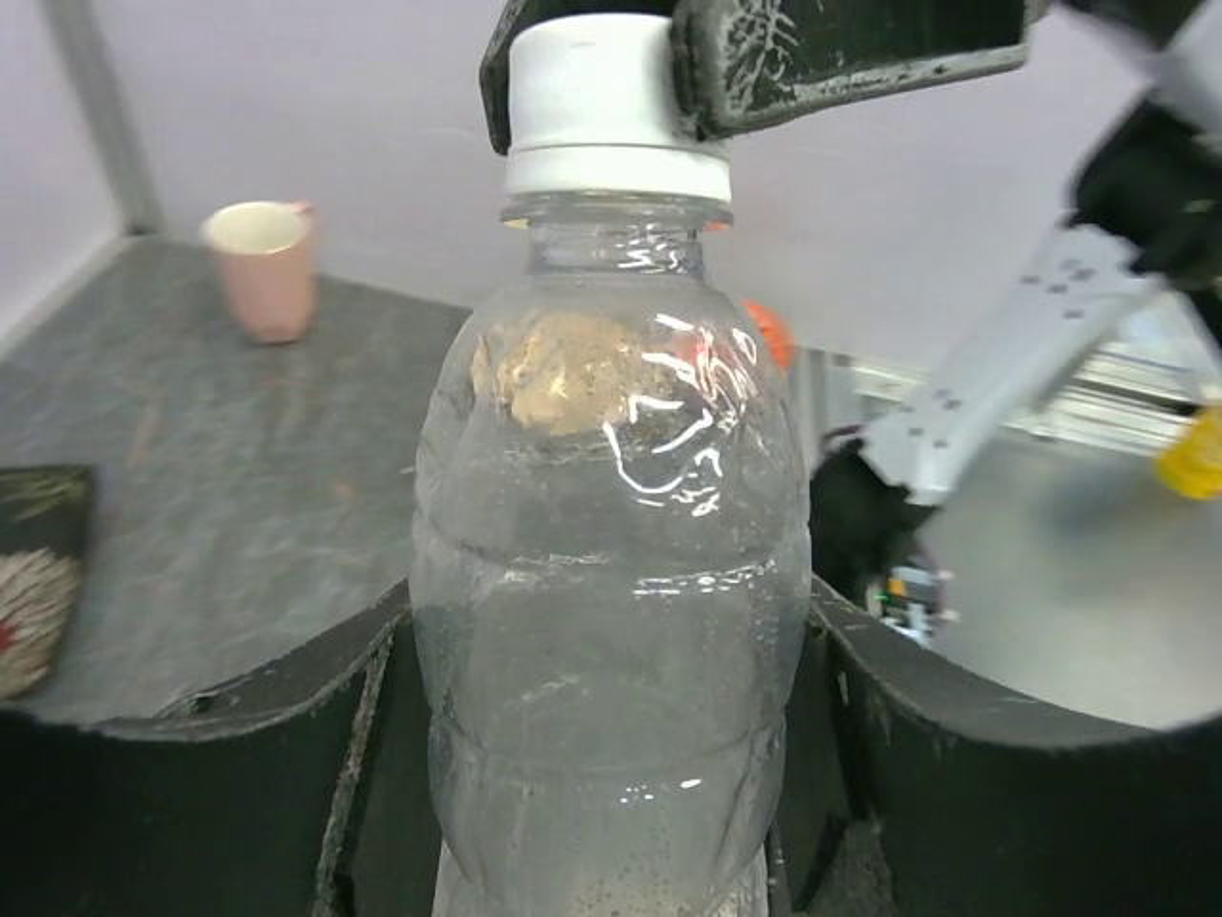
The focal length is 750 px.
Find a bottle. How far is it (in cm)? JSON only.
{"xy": [613, 562], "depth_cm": 8.6}
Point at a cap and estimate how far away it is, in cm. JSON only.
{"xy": [596, 123], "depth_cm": 8.8}
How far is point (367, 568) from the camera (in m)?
0.580
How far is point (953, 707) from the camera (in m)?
0.070
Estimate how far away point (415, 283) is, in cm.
82.0
